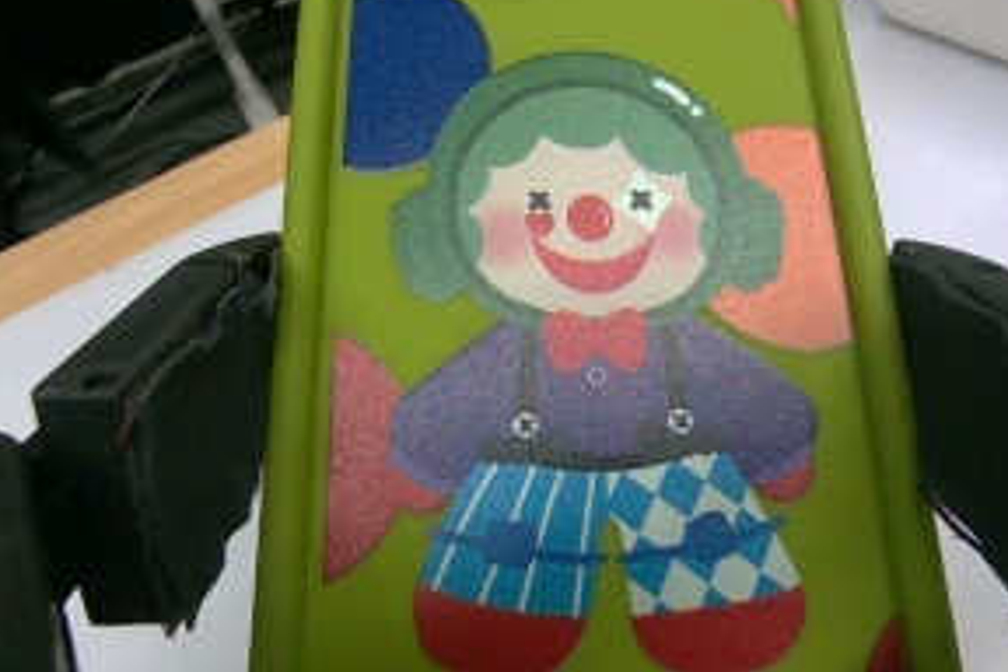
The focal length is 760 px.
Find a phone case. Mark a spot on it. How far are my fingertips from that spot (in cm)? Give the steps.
Where the fingertips would meet: at (576, 307), depth: about 11.4 cm
Phone case: at (589, 481), depth: about 7.9 cm
Ahead = object depth - fingertip depth = 7.9 - 11.4 = -3.5 cm
Right of the fingertips: about -0.1 cm
Down from the fingertips: about 1.6 cm
Straight-line distance = sqrt(ahead^2 + right^2 + down^2) = sqrt((-3.5)^2 + (-0.1)^2 + 1.6^2) = 3.8 cm
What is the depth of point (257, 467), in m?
0.082
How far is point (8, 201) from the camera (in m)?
1.628
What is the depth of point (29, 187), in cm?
169.6
